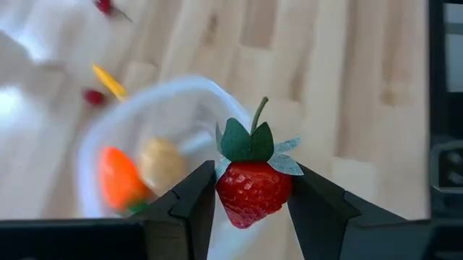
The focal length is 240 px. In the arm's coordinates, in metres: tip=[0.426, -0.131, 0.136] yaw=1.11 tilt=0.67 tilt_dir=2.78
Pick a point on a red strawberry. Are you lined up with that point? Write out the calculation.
Red strawberry: pixel (253, 187)
Going straight down, the gripper lands at: (255, 173)
Error right in the image ≈ 0.000 m
Error up in the image ≈ -0.009 m
Image right, in the arm's axes = (cos(yaw), sin(yaw)) = (cos(1.11), sin(1.11)) = (0.445, 0.896)
Image up, in the arm's axes = (-sin(yaw), cos(yaw)) = (-0.896, 0.445)
Move = error right * image right + error up * image up = 0.000 * (0.445, 0.896) + (-0.009) * (-0.896, 0.445) = (0.008, -0.004) m
New position = tip + move = (0.426, -0.131) + (0.008, -0.004) = (0.434, -0.135) m
Distance to move = sqrt(0.008^2 + (-0.004)^2) = 0.009 m
Lined up (within 0.02 m)? 0.009 < 0.02, so yes
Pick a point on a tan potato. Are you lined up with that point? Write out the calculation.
Tan potato: pixel (163, 172)
Going straight down, the gripper lands at: (255, 173)
Error right in the image ≈ -0.084 m
Error up in the image ≈ 0.015 m
Image right, in the arm's axes = (cos(yaw), sin(yaw)) = (cos(1.11), sin(1.11)) = (0.445, 0.896)
Image up, in the arm's axes = (-sin(yaw), cos(yaw)) = (-0.896, 0.445)
Move = error right * image right + error up * image up = -0.084 * (0.445, 0.896) + 0.015 * (-0.896, 0.445) = (-0.051, -0.069) m
New position = tip + move = (0.426, -0.131) + (-0.051, -0.069) = (0.375, -0.200) m
Distance to move = sqrt((-0.051)^2 + (-0.069)^2) = 0.086 m
Lined up (within 0.02 m)? 0.086 >= 0.02, so no
